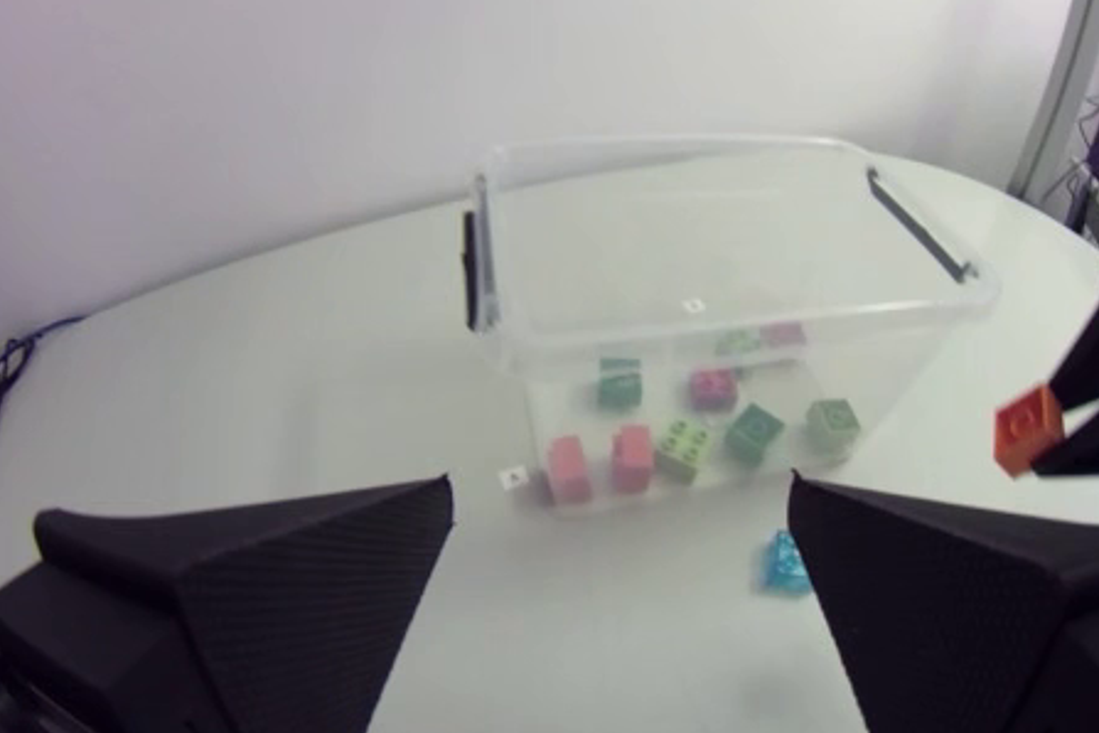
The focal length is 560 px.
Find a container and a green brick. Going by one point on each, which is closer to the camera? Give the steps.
Container: pixel (721, 266), depth ~ 42.0 cm
Green brick: pixel (758, 426), depth ~ 31.4 cm
Depths: 31.4 < 42.0
Closer: green brick
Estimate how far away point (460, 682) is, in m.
0.27
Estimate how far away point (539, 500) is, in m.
0.36
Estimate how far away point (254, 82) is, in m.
0.42
